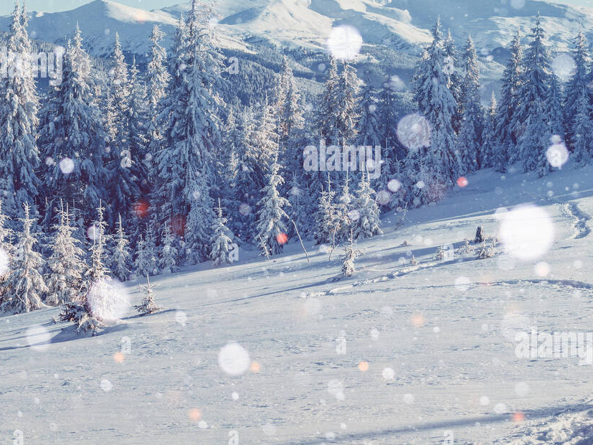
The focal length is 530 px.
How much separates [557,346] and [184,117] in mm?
27669

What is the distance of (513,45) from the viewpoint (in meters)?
46.9

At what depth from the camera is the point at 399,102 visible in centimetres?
5531

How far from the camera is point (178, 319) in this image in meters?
12.7

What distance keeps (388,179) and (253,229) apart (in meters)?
11.1

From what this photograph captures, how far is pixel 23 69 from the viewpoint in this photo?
3328cm

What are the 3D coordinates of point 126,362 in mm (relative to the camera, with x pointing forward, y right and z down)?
(9463, -2867, 2359)

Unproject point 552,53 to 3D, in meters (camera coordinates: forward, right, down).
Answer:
(44.08, 22.47, -14.82)

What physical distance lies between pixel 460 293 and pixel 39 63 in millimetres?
36777

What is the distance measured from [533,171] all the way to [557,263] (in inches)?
1190

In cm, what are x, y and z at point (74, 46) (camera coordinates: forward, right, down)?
(3533, -1441, -1152)

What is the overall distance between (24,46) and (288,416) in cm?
3470

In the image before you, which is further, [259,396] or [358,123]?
[358,123]

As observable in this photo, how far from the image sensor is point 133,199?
39.7 meters

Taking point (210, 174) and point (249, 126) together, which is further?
point (249, 126)

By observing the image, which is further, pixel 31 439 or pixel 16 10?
pixel 16 10

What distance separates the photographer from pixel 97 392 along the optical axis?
801 cm

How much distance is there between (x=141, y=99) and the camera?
39846mm

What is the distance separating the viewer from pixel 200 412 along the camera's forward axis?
6.62 m

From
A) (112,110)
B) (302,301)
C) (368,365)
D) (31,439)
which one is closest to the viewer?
(31,439)

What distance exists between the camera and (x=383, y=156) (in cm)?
4283

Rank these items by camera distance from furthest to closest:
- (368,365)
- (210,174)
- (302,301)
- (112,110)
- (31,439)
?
(112,110), (210,174), (302,301), (368,365), (31,439)

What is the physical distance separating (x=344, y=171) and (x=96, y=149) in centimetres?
1739
